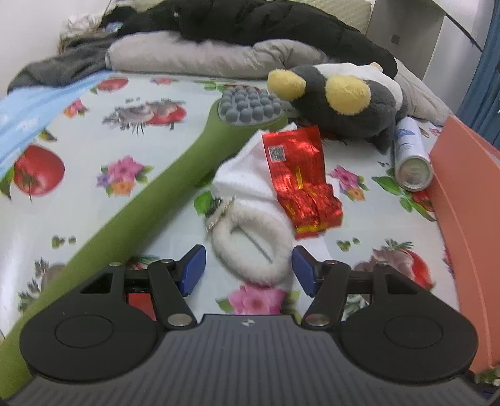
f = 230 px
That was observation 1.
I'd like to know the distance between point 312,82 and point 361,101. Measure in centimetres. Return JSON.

{"value_cm": 8.8}

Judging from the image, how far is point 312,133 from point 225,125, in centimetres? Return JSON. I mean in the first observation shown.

{"value_cm": 9.2}

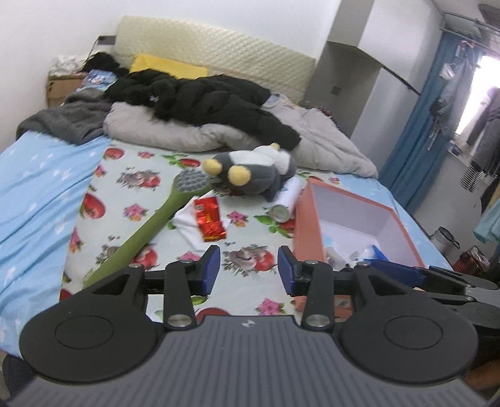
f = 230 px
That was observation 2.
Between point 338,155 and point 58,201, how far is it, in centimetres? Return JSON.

{"value_cm": 111.5}

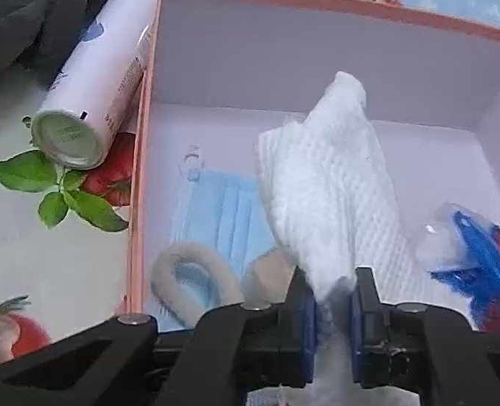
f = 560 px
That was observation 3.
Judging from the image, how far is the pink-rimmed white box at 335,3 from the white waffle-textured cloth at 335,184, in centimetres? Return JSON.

{"value_cm": 24.5}

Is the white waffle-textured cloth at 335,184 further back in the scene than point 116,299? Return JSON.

{"value": false}

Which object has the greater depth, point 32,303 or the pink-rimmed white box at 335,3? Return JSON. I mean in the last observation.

{"value": "pink-rimmed white box at 335,3"}

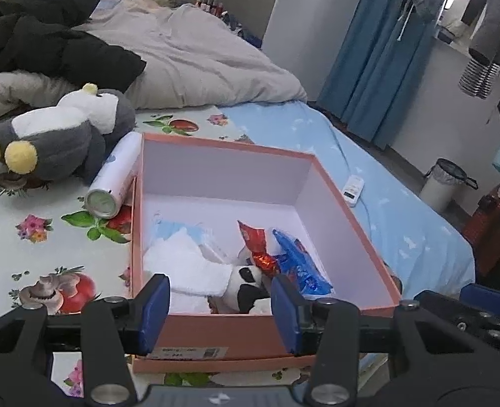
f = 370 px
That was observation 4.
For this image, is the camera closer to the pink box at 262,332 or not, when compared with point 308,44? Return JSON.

{"value": true}

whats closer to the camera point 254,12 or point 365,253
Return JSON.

{"value": "point 365,253"}

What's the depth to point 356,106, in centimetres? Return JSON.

{"value_cm": 248.2}

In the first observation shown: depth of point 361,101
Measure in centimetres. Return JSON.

{"value_cm": 23.4}

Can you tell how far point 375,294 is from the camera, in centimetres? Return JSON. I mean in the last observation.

{"value_cm": 46.6}

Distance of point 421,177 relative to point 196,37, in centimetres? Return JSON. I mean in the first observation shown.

{"value_cm": 55.9}

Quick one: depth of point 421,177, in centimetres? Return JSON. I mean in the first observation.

{"value_cm": 26.2}

